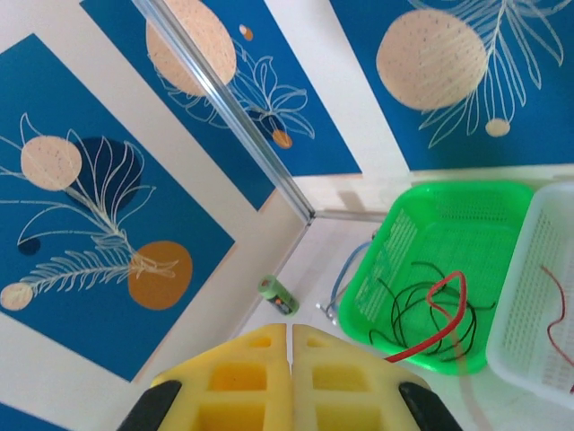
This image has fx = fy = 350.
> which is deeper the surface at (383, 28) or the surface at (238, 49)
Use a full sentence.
Measured from the camera, the farther of the surface at (383, 28) and the surface at (238, 49) is the surface at (238, 49).
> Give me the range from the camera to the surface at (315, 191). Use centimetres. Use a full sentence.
The picture puts the surface at (315, 191) at a depth of 103.5 cm.
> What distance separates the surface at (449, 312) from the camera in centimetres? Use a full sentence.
From the lens, the surface at (449, 312) is about 62.2 cm away.
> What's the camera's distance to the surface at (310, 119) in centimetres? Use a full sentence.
The camera is separated from the surface at (310, 119) by 80.9 cm.
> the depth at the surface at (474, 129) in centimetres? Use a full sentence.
The surface at (474, 129) has a depth from the camera of 60.5 cm.
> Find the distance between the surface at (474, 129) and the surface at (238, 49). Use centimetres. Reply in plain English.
Straight-line distance, the surface at (474, 129) to the surface at (238, 49): 50.4 cm.
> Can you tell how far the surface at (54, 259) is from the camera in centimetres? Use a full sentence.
The camera's distance to the surface at (54, 259) comes out to 68.2 cm.
